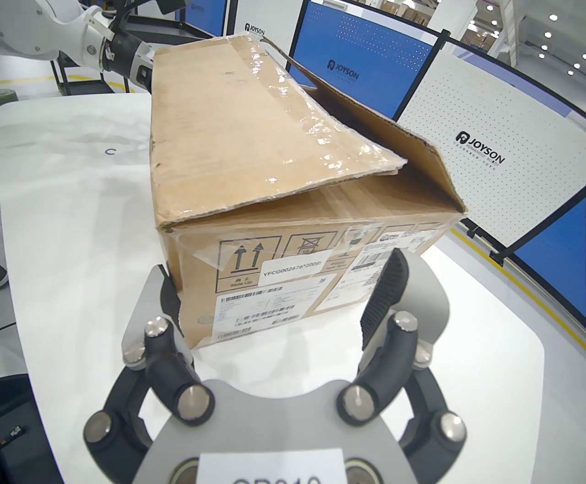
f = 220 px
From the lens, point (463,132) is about 1.7 meters away.
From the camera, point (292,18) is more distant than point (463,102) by 0.6 meters.
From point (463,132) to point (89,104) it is 2.4 meters.
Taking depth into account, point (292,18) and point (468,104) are 2.0 meters apart.
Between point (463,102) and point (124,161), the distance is 2.3 meters.
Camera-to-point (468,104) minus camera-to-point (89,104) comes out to 1.2 meters.
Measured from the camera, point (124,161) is 0.3 meters away.
